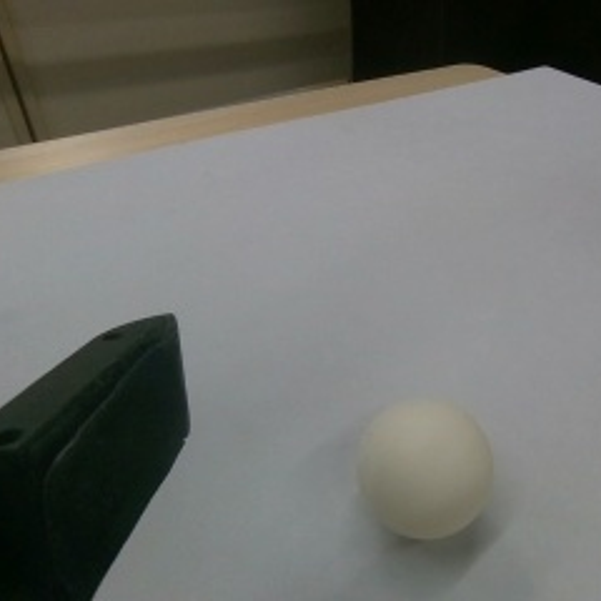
With the gripper opened to 2 cm, will the white ball at pixel x=424, y=457 fit between the fingers? (yes/no)
Answer: No.
